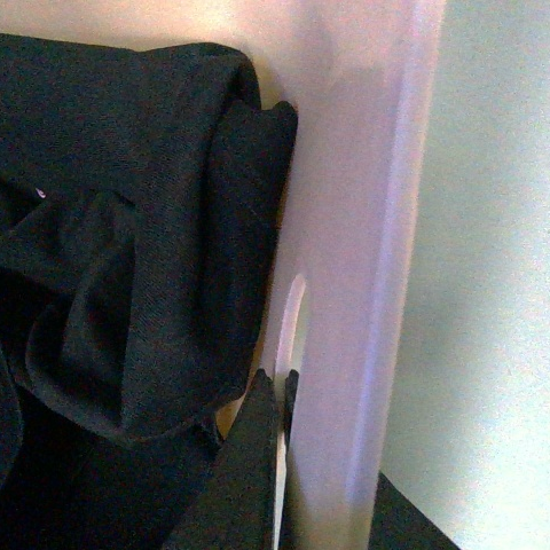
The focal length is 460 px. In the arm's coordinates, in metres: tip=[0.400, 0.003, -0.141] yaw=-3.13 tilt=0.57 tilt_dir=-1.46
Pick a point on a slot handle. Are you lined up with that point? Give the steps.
Slot handle: pixel (290, 322)
Spot straight below the gripper: (261, 368)
Offset right in the image ≈ 0.005 m
Offset up in the image ≈ 0.014 m
Image right, in the arm's axes = (cos(yaw), sin(yaw)) = (cos(-3.13), sin(-3.13)) = (-1.000, -0.012)
Image up, in the arm's axes = (-sin(yaw), cos(yaw)) = (0.012, -1.000)
Move = offset right · image right + offset up · image up = 0.005 · (-1.000, -0.012) + 0.014 · (0.012, -1.000) = (-0.005, -0.014) m
Target = tip + move = (0.400, 0.003) + (-0.005, -0.014) = (0.395, -0.011) m
Distance to move = √((-0.005)² + (-0.014)²) = 0.015 m
Lined up (within 0.02 m)? 0.015 < 0.02, so yes
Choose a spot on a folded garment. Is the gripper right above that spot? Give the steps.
Folded garment: pixel (33, 229)
Spot straight below the gripper: (261, 368)
Offset right in the image ≈ -0.105 m
Offset up in the image ≈ 0.049 m
Image right, in the arm's axes = (cos(yaw), sin(yaw)) = (cos(-3.13), sin(-3.13)) = (-1.000, -0.012)
Image up, in the arm's axes = (-sin(yaw), cos(yaw)) = (0.012, -1.000)
Move = offset right · image right + offset up · image up = -0.105 · (-1.000, -0.012) + 0.049 · (0.012, -1.000) = (0.106, -0.048) m
Target = tip + move = (0.400, 0.003) + (0.106, -0.048) = (0.506, -0.045) m
Distance to move = √(0.106² + (-0.048)²) = 0.116 m
Lined up (within 0.02 m)? 0.116 ≥ 0.02, so no
